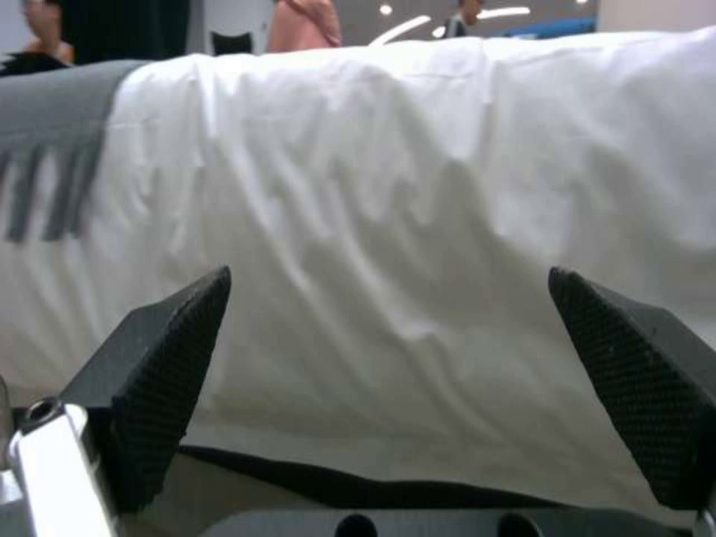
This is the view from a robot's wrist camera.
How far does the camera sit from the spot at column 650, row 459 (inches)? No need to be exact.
~3in
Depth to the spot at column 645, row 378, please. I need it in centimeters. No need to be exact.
~8cm
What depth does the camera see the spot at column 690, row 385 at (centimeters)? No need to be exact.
~7cm
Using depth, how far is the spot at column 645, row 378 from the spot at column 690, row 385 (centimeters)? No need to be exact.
~1cm
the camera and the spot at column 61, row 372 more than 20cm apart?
yes
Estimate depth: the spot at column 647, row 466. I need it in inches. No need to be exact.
~3in
